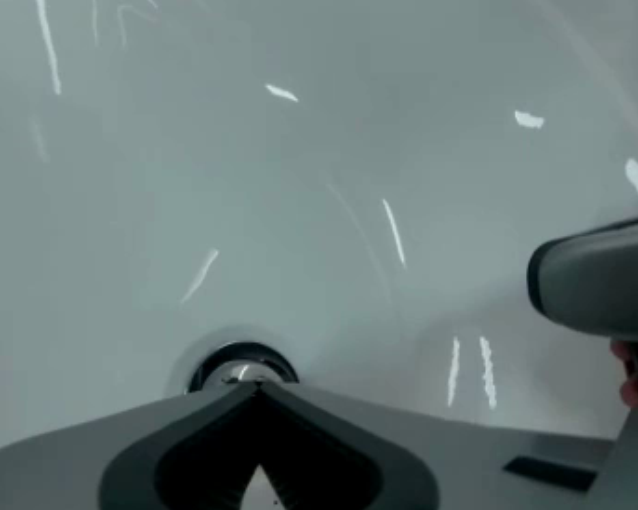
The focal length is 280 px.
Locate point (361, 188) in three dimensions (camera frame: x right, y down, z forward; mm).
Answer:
(29, -44, 188)

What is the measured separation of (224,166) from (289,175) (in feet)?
0.14

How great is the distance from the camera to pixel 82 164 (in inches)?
4.77

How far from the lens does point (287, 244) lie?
172 millimetres

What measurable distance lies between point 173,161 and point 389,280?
159 mm

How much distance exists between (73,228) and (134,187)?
4.4 centimetres

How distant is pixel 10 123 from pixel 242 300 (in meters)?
0.20

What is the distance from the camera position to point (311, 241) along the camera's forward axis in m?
0.18

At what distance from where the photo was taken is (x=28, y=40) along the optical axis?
10.6 centimetres

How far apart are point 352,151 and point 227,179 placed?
8.6 centimetres

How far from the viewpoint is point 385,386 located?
17.8 cm

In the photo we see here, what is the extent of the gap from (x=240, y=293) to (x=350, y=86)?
157 mm

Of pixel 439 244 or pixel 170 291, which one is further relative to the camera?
pixel 439 244

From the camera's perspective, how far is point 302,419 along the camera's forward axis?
0.08 meters

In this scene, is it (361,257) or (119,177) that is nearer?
(119,177)

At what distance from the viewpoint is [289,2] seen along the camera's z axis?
16.6 cm

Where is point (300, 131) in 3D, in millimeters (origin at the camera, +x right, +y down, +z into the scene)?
(-10, -83, 180)

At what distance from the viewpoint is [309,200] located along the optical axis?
0.18m

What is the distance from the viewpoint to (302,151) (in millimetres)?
180

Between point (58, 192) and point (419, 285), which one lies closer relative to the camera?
point (58, 192)

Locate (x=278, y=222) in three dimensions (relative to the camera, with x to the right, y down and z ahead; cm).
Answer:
(-2.5, -2.0, 17.1)
